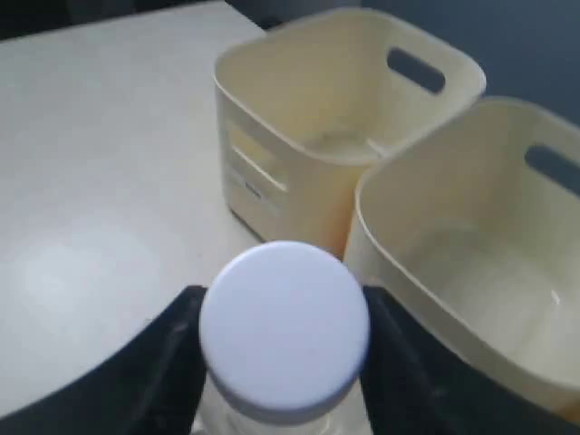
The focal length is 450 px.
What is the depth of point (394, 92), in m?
0.513
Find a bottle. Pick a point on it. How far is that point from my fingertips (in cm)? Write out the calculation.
Where the fingertips would meet: pixel (286, 317), depth: about 12.0 cm
Bottle: pixel (285, 330), depth: about 9.6 cm
Ahead = object depth - fingertip depth = 9.6 - 12.0 = -2.4 cm
Right of the fingertips: about 0.0 cm
Down from the fingertips: about -0.4 cm
Total distance = sqrt(ahead^2 + right^2 + down^2) = sqrt((-2.4)^2 + 0.0^2 + (-0.4)^2) = 2.4 cm
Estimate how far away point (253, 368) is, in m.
0.077
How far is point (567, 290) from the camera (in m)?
0.432
